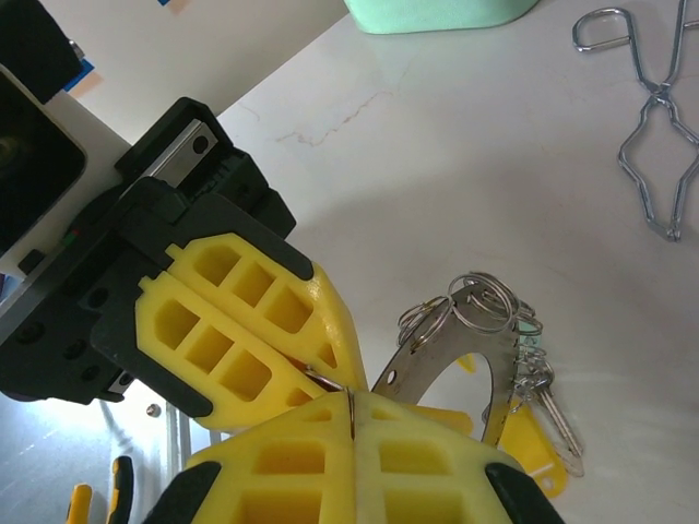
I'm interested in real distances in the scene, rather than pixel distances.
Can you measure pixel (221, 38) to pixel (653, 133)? A straight line from pixel (221, 38) to pixel (653, 133) would be 0.519 m long.
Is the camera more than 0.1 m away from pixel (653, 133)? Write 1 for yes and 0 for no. 1
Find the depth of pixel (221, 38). The range from the camera to pixel (221, 38) is 0.569 m.
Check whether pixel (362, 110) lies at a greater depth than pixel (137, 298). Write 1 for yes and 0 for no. 1
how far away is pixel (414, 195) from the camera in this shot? Pixel (414, 195) appears at a camera distance of 0.341 m.
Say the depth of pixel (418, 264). Measured from the camera, pixel (418, 264) is 0.306 m away.
